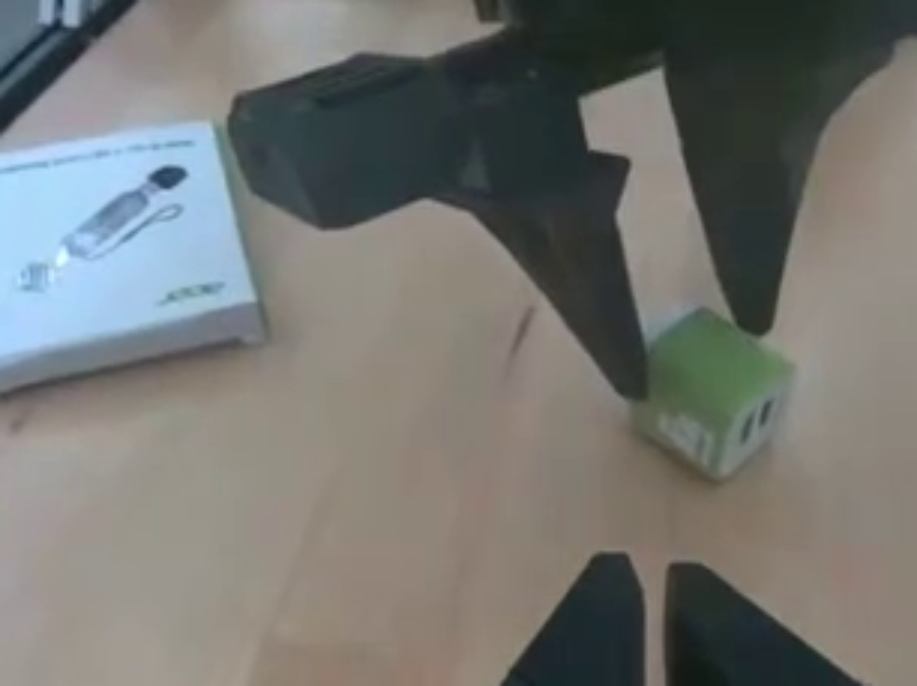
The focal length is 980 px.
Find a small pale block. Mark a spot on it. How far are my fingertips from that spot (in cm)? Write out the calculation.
Where the fingertips would meet: at (684, 623), depth ~ 10.9 cm
Small pale block: at (714, 405), depth ~ 25.4 cm
Ahead = object depth - fingertip depth = 25.4 - 10.9 = 14.5 cm
Right of the fingertips ~ 2.2 cm
Down from the fingertips ~ -3.2 cm
Total distance = sqrt(ahead**2 + right**2 + down**2) = sqrt(14.5**2 + 2.2**2 + (-3.2)**2) = 15.0 cm
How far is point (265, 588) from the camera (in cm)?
24.5
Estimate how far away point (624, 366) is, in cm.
25.0
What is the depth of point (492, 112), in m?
0.185
